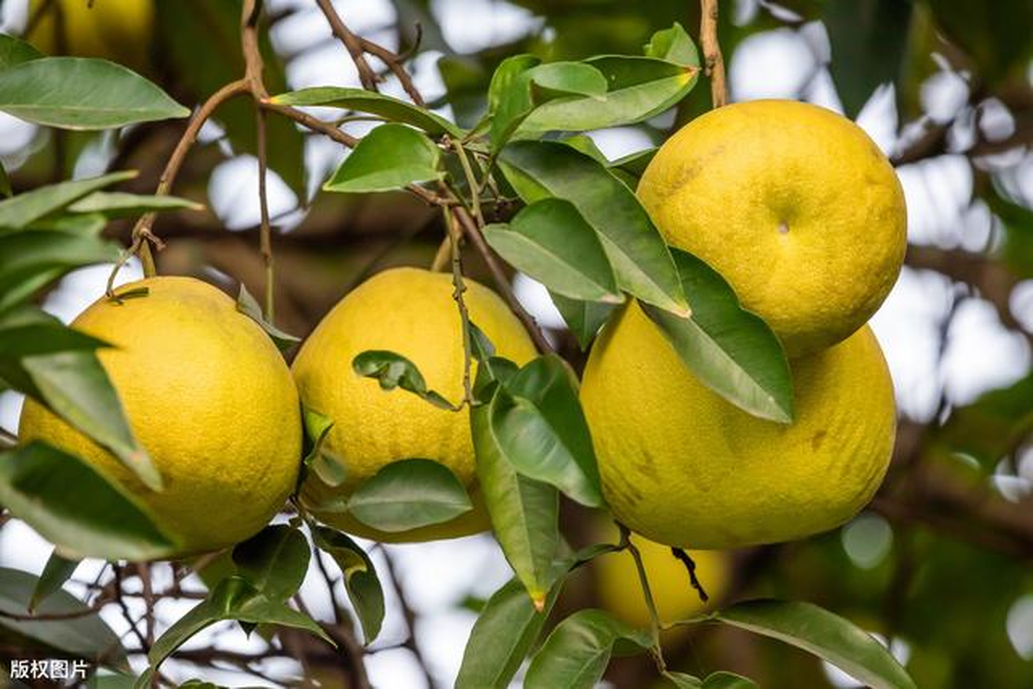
(1) What is the distance between the camera and the yellow pomelo fruit at <733, 449>?
Solution: Close to 1.3 metres.
(2) Distance of the green leaf at <517, 507> from the lens?
Solution: I'd say 1.2 metres.
(3) Distance from camera to pixel <756, 531>: does it exceed 0.66 metres?
Solution: Yes.
(4) Estimate how far from the lens pixel <120, 100> is.
Solution: Pixel <120, 100> sits about 1.3 metres away.
